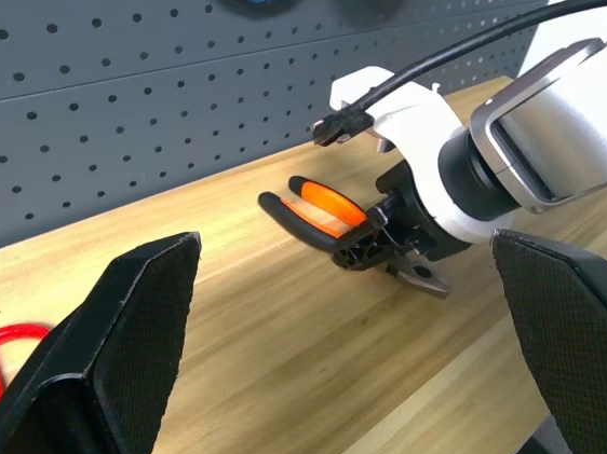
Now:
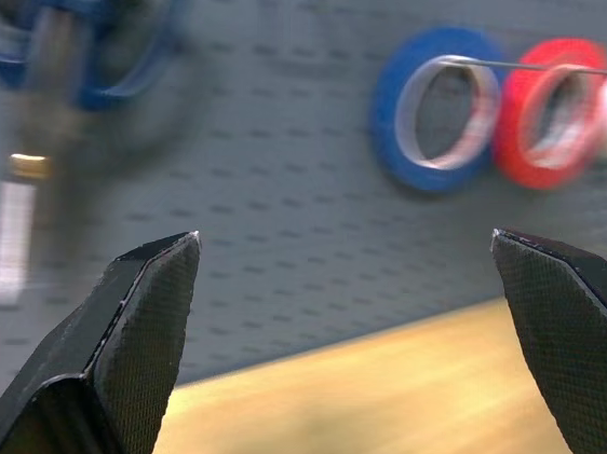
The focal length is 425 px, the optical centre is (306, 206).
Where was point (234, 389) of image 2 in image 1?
[95, 234]
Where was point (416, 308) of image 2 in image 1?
[280, 136]
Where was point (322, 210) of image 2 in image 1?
[145, 33]
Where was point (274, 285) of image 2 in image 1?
[112, 123]
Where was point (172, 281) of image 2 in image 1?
on the gripper
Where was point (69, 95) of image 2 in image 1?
out of view
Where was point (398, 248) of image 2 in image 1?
[247, 73]
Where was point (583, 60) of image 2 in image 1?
out of view
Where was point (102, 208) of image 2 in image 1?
out of view
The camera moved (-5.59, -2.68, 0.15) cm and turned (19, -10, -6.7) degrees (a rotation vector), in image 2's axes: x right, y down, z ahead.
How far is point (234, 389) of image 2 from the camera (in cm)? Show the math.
Same point in image 1: (95, 234)
Lens distortion: small
With the camera's turn undone = (95, 234) rotated by (-19, 10, 6.7) degrees = (160, 355)
Parallax in x = 160 - 234 = -74 px
Pixels from centre = 160 - 306 = -146 px
Depth = (focal length · move right - pixels from centre · move ahead) / parallax = (425 · (-5.59) - (-146) · 0.15) / (-74) = (-2375.75 - (-21.9)) / (-74) = -2353.85 / (-74) = 31.8 cm
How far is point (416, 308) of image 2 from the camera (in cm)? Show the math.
Same point in image 1: (280, 136)
Lens distortion: small
With the camera's turn undone = (280, 136) rotated by (-19, 10, 6.7) degrees = (355, 280)
Parallax in x = 355 - 416 = -61 px
Pixels from centre = 355 - 306 = 49 px
Depth = (focal length · move right - pixels from centre · move ahead) / parallax = (425 · (-5.59) - 49 · 0.15) / (-61) = (-2375.75 - 7.35) / (-61) = -2383.1 / (-61) = 39.1 cm
